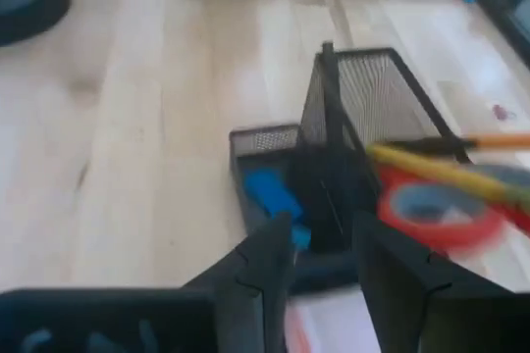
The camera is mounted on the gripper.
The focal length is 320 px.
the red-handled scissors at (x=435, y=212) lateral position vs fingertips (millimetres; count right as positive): 42
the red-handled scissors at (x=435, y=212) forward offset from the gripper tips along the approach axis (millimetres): 10
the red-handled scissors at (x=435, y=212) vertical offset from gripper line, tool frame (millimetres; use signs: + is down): -1
